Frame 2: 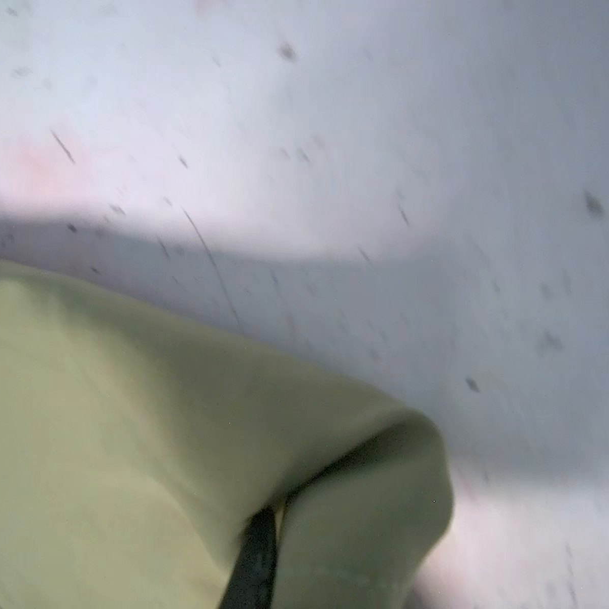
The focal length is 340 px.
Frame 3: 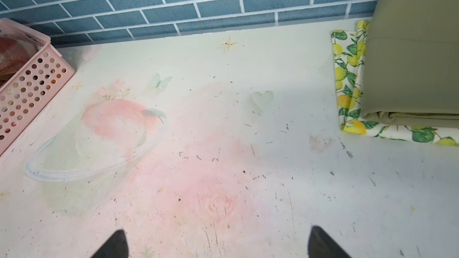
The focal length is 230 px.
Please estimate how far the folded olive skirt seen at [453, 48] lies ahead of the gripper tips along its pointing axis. 20.7 centimetres more.
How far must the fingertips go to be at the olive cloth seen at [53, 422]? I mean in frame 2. I estimate 11.7 centimetres.
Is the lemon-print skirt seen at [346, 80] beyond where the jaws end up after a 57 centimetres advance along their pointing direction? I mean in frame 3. Nope.
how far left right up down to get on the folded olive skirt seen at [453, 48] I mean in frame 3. Translate 28.6 centimetres to the right and 2.7 centimetres up.
